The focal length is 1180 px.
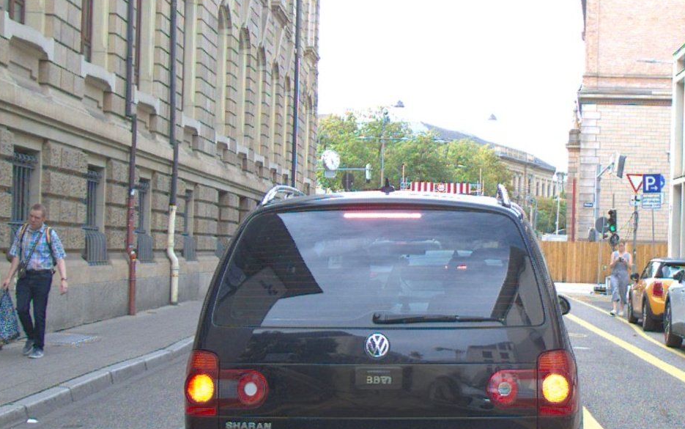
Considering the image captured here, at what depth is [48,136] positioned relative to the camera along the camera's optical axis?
17.9 metres

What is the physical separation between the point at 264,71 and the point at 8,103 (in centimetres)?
2458

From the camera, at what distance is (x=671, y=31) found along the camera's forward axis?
63.3m

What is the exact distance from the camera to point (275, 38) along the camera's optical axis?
4199cm

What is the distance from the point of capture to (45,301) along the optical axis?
580 inches

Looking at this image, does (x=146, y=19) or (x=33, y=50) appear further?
(x=146, y=19)

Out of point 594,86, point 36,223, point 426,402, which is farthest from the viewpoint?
point 594,86

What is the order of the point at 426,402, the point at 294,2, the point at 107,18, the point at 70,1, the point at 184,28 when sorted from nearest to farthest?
the point at 426,402, the point at 70,1, the point at 107,18, the point at 184,28, the point at 294,2

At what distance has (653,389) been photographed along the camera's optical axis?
42.9ft

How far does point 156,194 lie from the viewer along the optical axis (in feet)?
82.1

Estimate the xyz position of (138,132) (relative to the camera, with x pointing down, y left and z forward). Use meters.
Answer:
(-1.48, 3.85, 23.10)

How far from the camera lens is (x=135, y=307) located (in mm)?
22434

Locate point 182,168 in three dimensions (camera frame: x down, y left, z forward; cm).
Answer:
(-98, 356, 2702)

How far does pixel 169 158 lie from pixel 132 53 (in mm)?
3467

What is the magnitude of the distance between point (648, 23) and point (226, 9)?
120ft

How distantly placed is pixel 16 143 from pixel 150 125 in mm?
8264

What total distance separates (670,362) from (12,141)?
372 inches

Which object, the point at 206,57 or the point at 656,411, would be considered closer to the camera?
the point at 656,411

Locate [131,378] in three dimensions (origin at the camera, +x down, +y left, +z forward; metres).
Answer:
(1.87, 2.52, 14.48)

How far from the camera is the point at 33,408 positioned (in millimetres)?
11021

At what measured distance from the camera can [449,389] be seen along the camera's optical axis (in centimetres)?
471

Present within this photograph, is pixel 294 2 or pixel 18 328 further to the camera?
pixel 294 2

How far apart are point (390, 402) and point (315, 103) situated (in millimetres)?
48675
